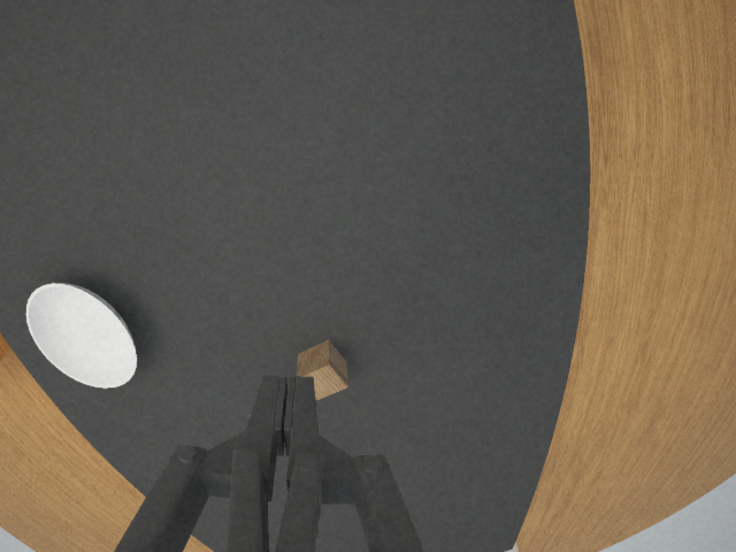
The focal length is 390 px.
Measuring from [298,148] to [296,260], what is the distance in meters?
0.081

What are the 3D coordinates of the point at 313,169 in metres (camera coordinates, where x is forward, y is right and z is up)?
(0.243, -0.034, 0.069)

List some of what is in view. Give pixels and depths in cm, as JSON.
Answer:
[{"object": "cube", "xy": [323, 369], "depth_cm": 29.1}, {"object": "bowl", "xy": [82, 335], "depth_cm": 28.6}]

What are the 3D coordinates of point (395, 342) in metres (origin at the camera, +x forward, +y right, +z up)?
(0.323, 0.023, -0.055)

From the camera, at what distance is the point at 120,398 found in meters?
0.336

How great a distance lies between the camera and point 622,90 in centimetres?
79.2

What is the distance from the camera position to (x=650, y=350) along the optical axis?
4.284 ft

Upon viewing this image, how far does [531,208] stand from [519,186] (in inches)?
0.85

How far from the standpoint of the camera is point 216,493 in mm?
85

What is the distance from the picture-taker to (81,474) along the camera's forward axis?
4.785 ft

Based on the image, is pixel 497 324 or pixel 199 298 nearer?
pixel 199 298

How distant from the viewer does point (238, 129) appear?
0.733 ft

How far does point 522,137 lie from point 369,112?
0.352 ft

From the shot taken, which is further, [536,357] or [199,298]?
[536,357]

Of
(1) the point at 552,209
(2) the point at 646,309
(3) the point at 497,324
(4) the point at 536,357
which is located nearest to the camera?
(1) the point at 552,209

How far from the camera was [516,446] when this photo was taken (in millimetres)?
434

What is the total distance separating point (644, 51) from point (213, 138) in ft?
3.640

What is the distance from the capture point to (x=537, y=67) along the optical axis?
219mm
